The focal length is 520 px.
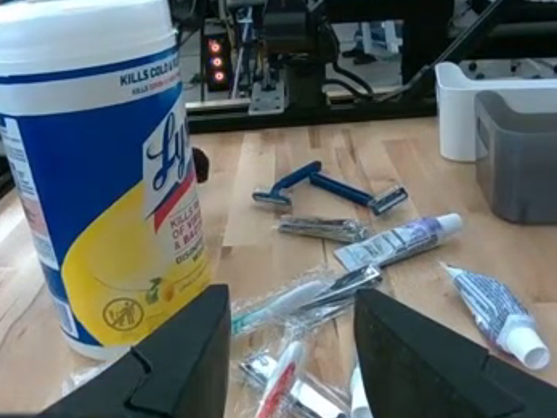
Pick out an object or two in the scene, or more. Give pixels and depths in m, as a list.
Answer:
- razors (339, 188): 0.406 m
- wipes tub (100, 164): 0.204 m

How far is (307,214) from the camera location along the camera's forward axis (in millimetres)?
383

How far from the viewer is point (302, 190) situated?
0.419 metres

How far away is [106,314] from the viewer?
0.240 meters

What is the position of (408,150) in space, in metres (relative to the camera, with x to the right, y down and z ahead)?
(0.111, -0.050, 0.457)

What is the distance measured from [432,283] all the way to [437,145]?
0.198m

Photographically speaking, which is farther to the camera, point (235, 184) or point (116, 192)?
point (235, 184)

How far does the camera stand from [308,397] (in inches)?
9.39

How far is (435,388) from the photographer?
72 mm

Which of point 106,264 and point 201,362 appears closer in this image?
point 201,362

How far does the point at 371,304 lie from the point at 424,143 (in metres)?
0.392

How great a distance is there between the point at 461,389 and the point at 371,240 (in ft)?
0.881

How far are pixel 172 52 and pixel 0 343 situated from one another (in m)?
0.191

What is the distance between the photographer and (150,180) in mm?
218

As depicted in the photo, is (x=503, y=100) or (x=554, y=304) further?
(x=503, y=100)

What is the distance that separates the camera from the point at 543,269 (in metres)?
0.306

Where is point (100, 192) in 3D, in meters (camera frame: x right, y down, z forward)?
(-0.074, -0.007, 0.210)

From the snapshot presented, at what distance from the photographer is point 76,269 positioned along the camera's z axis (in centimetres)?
22.8
